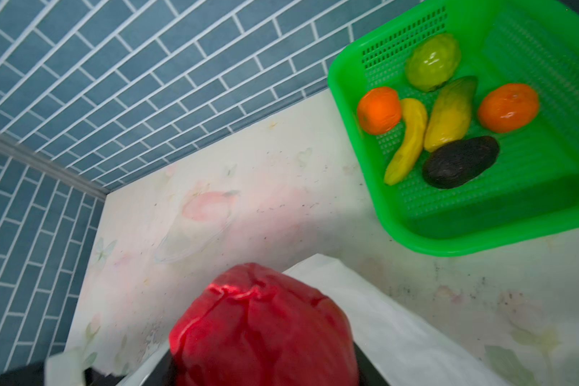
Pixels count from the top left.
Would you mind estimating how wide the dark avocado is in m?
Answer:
Something like 0.053 metres.
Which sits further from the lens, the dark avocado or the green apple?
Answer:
My answer is the green apple.
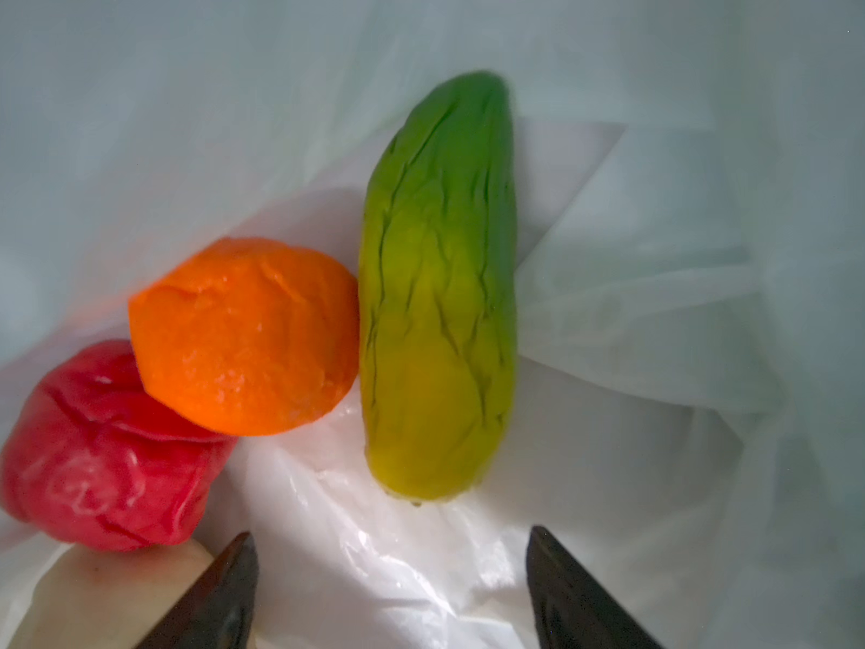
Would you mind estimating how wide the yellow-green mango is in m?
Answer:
Something like 0.044 metres.
